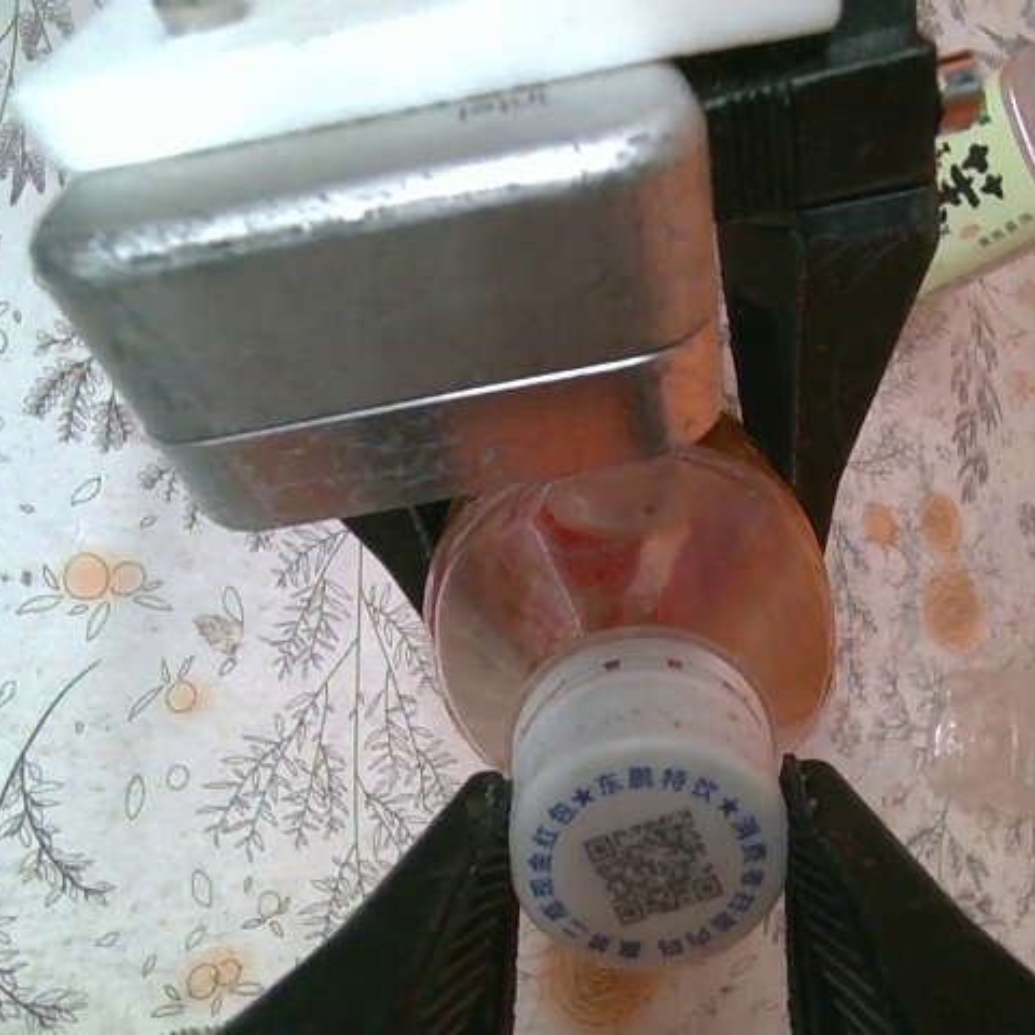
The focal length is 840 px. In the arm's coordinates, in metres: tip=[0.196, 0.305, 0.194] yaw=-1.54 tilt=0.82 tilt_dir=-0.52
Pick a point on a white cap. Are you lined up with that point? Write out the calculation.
White cap: at (643, 863)
Where the gripper would land if it went straight down: (644, 806)
Gap right in the image ~ -0.006 m
Gap up in the image ~ -0.004 m
Image right, in the arm's axes = (cos(yaw), sin(yaw)) = (cos(-1.54), sin(-1.54)) = (0.031, -1.000)
Image up, in the arm's axes = (-sin(yaw), cos(yaw)) = (1.000, 0.031)
Move = gap right * image right + gap up * image up = -0.006 * (0.031, -1.000) + (-0.004) * (1.000, 0.031) = (-0.004, 0.006) m
Target = tip + move = (0.196, 0.305) + (-0.004, 0.006) = (0.192, 0.311) m
Length of the move = sqrt((-0.004)**2 + 0.006**2) = 0.007 m
Lined up (within 0.02 m)? 0.007 < 0.02, so yes
